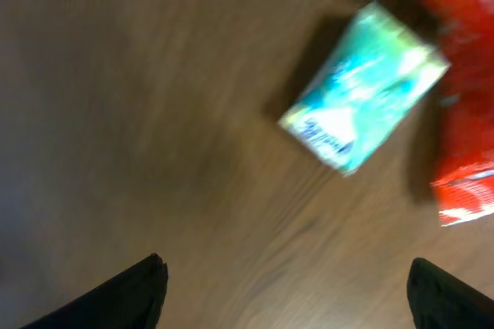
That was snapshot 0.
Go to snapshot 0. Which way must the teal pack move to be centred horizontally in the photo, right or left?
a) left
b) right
a

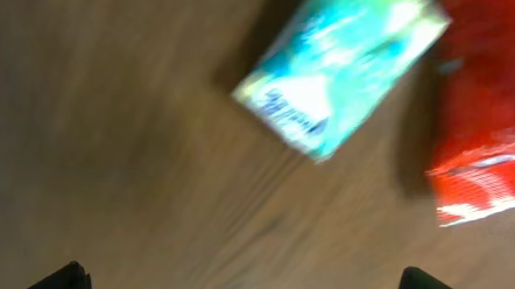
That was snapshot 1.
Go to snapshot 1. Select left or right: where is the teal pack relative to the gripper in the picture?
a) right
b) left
a

